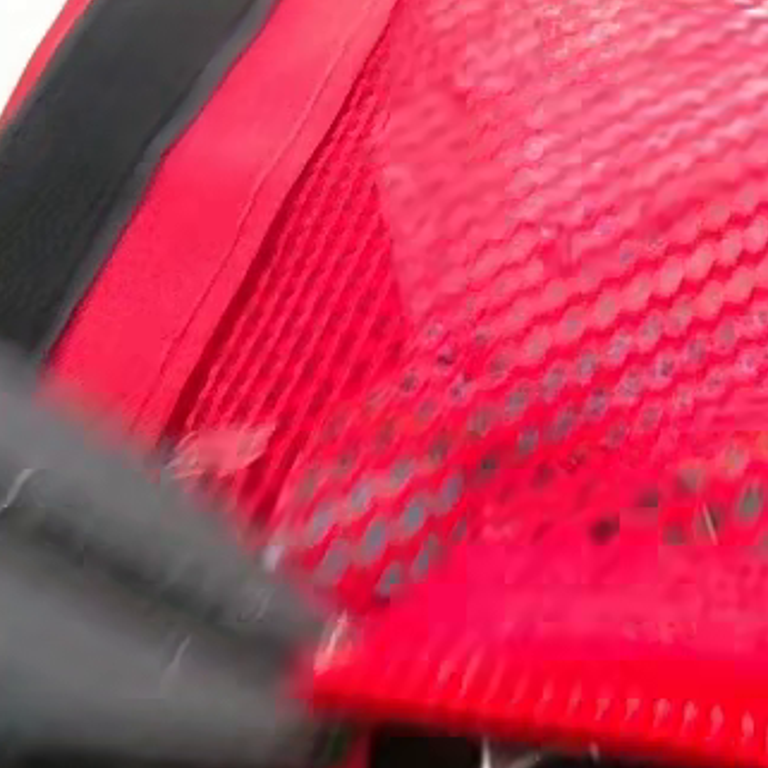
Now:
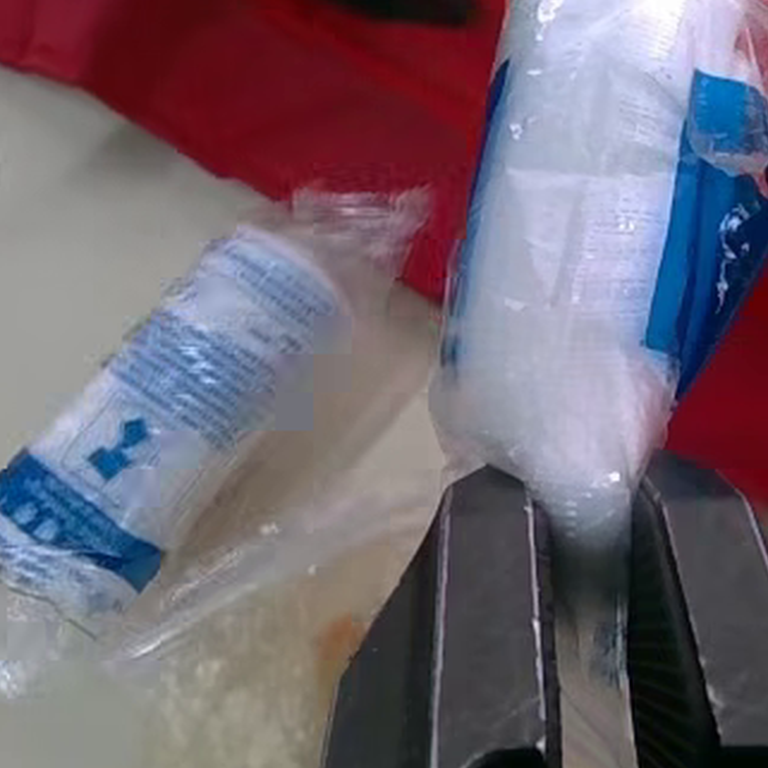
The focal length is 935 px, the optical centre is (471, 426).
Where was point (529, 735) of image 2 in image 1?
on the gripper
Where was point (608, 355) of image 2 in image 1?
out of view
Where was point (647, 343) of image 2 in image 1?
out of view
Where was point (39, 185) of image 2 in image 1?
out of view
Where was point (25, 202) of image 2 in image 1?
out of view
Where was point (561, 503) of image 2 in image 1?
out of view
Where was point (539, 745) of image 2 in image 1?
on the gripper
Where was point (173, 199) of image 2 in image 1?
out of view
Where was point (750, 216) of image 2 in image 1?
moved
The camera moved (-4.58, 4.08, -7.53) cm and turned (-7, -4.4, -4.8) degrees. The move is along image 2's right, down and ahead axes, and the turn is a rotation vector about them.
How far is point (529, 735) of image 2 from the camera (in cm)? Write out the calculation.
Same point in image 1: it moves with the camera, so can't triangulate
Depth by eye ~ 5.9 cm
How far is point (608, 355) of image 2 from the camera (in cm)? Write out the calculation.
Same point in image 1: out of view, so can't triangulate
Depth by eye ~ 8.9 cm
